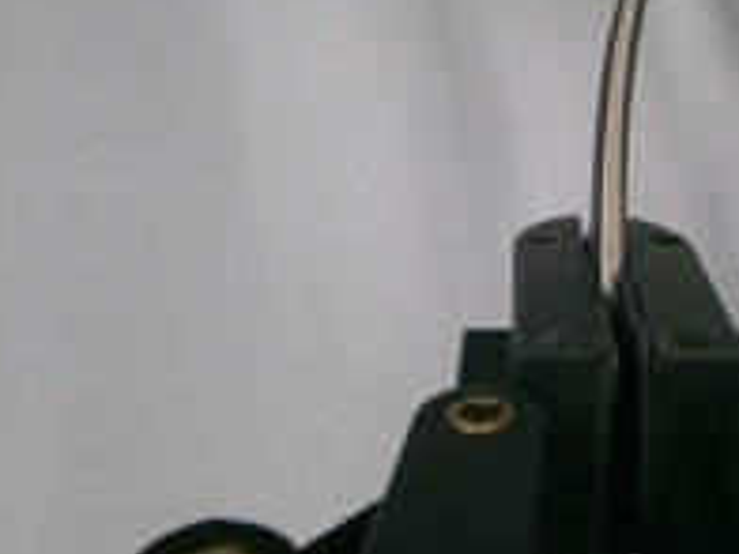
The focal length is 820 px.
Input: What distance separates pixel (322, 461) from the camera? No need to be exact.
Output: 15 cm
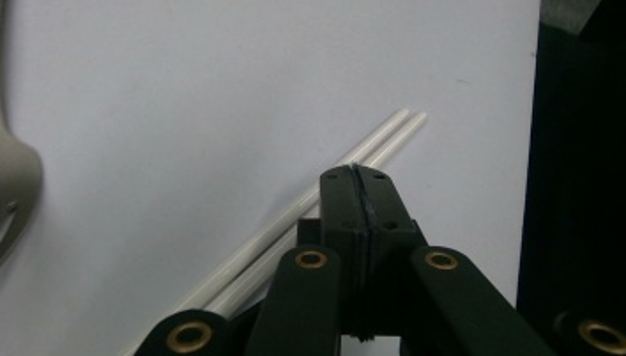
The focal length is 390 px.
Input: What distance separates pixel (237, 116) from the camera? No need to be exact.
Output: 14 cm
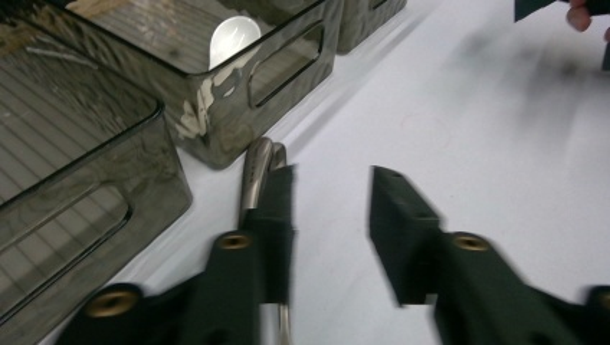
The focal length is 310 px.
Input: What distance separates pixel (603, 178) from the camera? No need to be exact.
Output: 23 cm
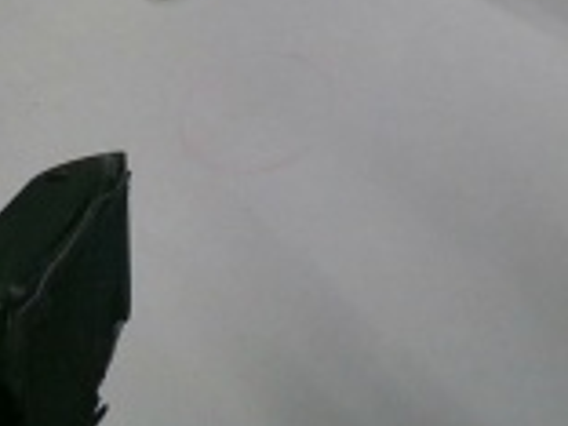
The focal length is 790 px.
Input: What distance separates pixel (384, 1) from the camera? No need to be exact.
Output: 21 cm
